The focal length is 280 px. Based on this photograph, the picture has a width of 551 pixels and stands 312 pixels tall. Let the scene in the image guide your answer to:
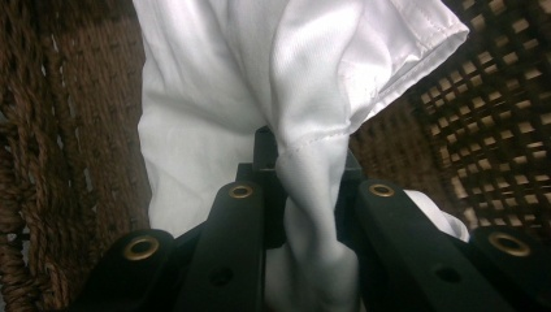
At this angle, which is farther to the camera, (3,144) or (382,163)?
(382,163)

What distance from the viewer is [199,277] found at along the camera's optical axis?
0.05m

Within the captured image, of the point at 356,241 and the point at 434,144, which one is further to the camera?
the point at 434,144

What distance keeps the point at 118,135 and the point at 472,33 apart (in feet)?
0.77

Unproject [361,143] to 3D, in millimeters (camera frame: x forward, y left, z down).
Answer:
(219, -67, -10)

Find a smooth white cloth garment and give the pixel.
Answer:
(215,83)

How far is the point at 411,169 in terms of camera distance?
218mm

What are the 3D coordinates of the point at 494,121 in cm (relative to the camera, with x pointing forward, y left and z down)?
(17.4, -13.6, -2.2)

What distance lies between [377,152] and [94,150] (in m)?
0.20

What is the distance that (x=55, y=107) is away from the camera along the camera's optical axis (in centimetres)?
19.3

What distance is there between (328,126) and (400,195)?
2.7 cm

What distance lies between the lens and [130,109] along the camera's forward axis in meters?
0.20

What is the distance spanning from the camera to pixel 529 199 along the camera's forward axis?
0.17 meters

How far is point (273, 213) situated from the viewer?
0.292 ft

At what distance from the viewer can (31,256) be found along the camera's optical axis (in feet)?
0.43

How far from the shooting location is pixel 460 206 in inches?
8.38

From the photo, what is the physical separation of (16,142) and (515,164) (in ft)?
0.92

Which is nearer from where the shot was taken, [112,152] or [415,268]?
[415,268]
